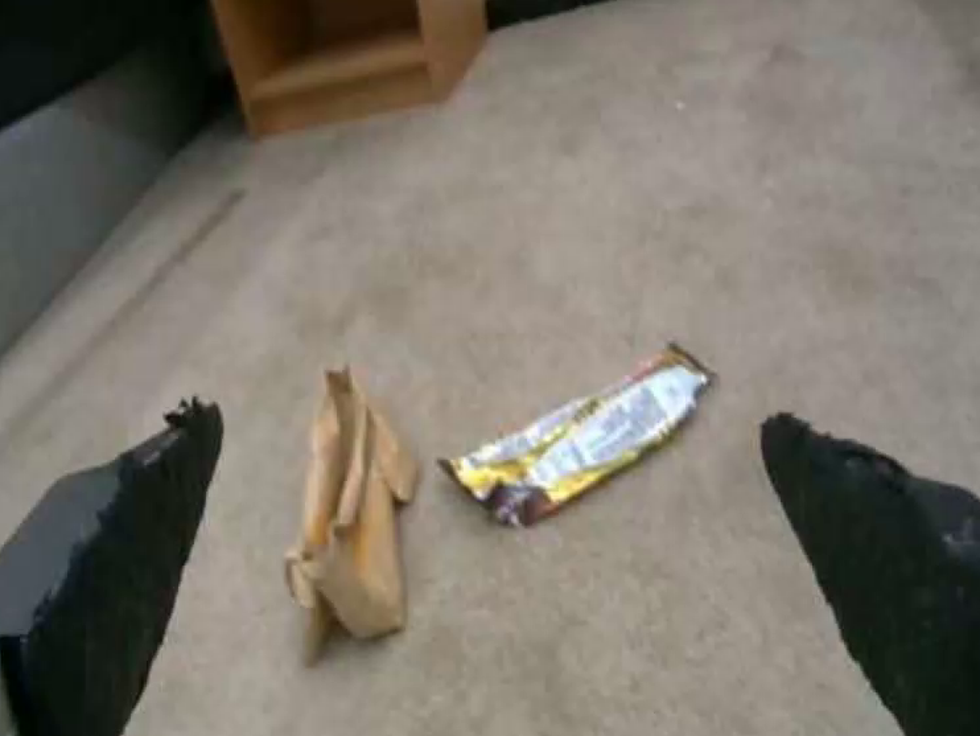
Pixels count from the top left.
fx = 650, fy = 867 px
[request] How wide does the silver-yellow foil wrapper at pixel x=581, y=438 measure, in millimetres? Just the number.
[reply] 64
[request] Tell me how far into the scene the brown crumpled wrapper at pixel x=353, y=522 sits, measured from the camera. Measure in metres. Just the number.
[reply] 0.427
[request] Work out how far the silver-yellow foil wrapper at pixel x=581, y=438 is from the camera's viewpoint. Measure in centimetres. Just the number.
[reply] 47.3
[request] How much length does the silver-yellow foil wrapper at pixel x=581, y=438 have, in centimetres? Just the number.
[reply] 19.3
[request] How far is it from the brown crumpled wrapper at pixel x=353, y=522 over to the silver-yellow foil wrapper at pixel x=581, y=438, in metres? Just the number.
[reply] 0.173
